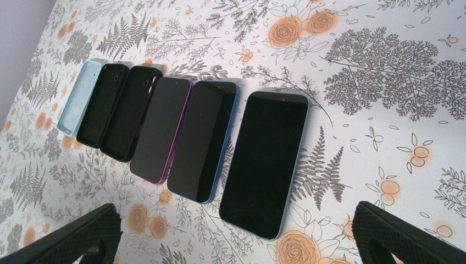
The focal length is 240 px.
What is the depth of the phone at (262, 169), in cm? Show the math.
Physical size ≈ 14.4 cm
Edges: (247, 230), (282, 93)
Size in pixels = sqrt((282 - 247)^2 + (230 - 93)^2) = 141 px
Distance = focal length * physical size / size in pixels = 240 * 14.4 / 141 = 24.5 cm
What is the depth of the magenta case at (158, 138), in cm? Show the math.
Physical size ≈ 14.5 cm
Edges: (145, 179), (177, 79)
Size in pixels = sqrt((177 - 145)^2 + (179 - 79)^2) = 105 px
Distance = focal length * physical size / size in pixels = 240 * 14.5 / 105 = 33.1 cm
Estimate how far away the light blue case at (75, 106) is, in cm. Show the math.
Physical size ≈ 15.3 cm
Edges: (65, 133), (94, 61)
Size in pixels = sqrt((94 - 65)^2 + (133 - 61)^2) = 78 px
Distance = focal length * physical size / size in pixels = 240 * 15.3 / 78 = 47.1 cm
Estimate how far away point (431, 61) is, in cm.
20.0
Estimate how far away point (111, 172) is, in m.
0.37
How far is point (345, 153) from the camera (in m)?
0.21
